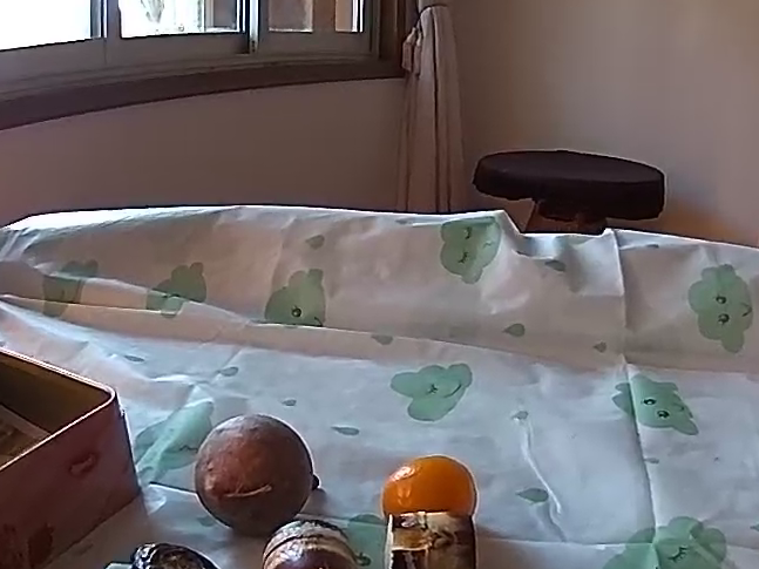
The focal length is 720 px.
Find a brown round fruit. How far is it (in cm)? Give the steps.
Position in the image: (251, 465)
Edge pixels: (204, 440), (302, 505)
Size in pixels = sqrt((302 - 204)**2 + (505 - 440)**2) = 118 px
True size ~ 4.6 cm
Distance from the camera = focal length * true size / size in pixels = 720 * 4.6 / 118 = 28.1 cm
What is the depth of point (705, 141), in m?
2.309
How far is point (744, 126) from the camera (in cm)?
223.7
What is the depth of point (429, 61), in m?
2.278
